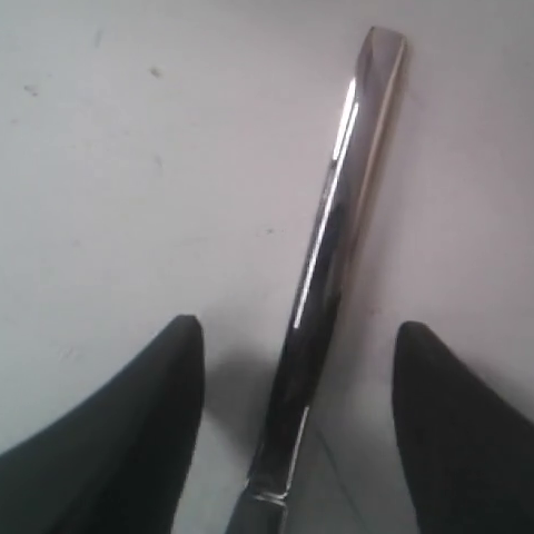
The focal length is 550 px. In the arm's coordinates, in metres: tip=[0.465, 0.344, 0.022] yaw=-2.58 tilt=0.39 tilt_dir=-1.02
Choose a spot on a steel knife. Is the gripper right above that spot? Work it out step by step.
Steel knife: at (335, 199)
Spot straight below the gripper: (302, 376)
Error right in the picture ≈ 0.007 m
Error up in the picture ≈ 0.044 m
Picture right, in the arm's axes = (cos(yaw), sin(yaw)) = (cos(-2.58), sin(-2.58)) = (-0.846, -0.533)
Picture up, in the arm's axes = (-sin(yaw), cos(yaw)) = (0.533, -0.846)
Move = error right * picture right + error up * picture up = 0.007 * (-0.846, -0.533) + 0.044 * (0.533, -0.846) = (0.018, -0.041) m
New position = tip + move = (0.465, 0.344) + (0.018, -0.041) = (0.483, 0.303) m
Length of the move = sqrt(0.018^2 + (-0.041)^2) = 0.045 m
Lined up (within 0.02 m)? 0.045 >= 0.02, so no
